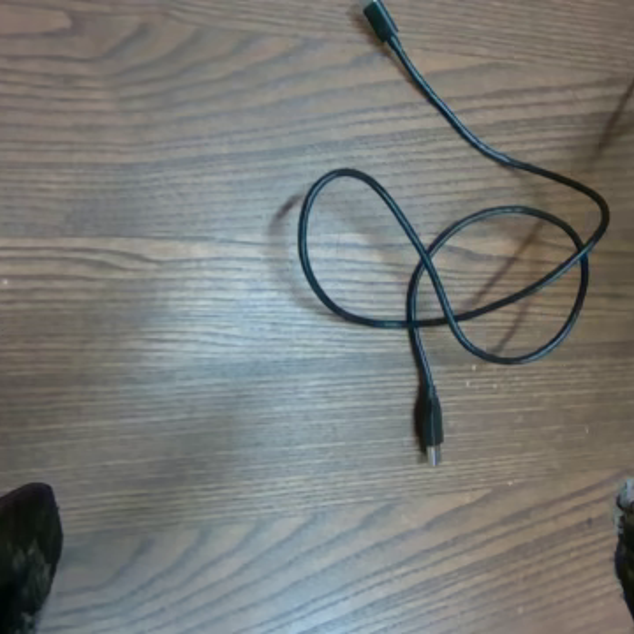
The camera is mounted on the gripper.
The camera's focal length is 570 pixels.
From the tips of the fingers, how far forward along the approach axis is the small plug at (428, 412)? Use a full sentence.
Along the gripper's pointing direction, the small plug at (428, 412) lies ahead of the fingertips by 22.1 centimetres.
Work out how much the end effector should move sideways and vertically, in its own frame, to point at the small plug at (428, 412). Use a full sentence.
The alignment correction needed for the small plug at (428, 412) in the gripper's frame is 5.1 centimetres right and 13.6 centimetres down.
